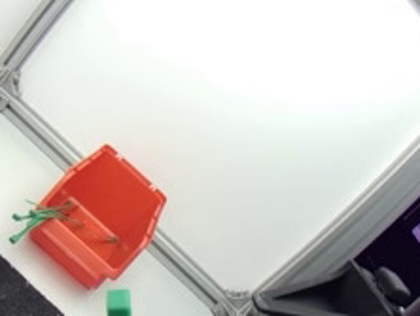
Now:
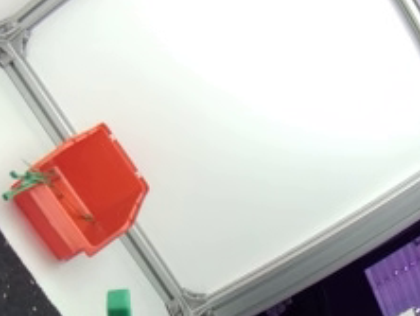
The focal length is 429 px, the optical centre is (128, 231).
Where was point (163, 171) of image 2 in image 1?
[178, 176]
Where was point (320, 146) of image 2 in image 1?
[329, 117]
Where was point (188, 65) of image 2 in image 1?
[178, 67]
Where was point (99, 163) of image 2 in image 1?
[112, 185]
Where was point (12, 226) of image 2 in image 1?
[31, 265]
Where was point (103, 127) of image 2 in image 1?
[107, 149]
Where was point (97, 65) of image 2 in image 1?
[90, 88]
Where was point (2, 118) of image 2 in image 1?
[8, 161]
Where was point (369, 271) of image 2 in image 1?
[418, 229]
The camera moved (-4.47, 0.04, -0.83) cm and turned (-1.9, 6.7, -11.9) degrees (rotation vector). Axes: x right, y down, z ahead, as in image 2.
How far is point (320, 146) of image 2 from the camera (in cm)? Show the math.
Match in image 1: (329, 117)
Lens distortion: too large to triangulate
Depth by eye ≈ 77.2 cm
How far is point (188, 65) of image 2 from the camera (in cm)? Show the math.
Match in image 1: (178, 67)
Lens distortion: too large to triangulate
Depth by eye ≈ 77.5 cm
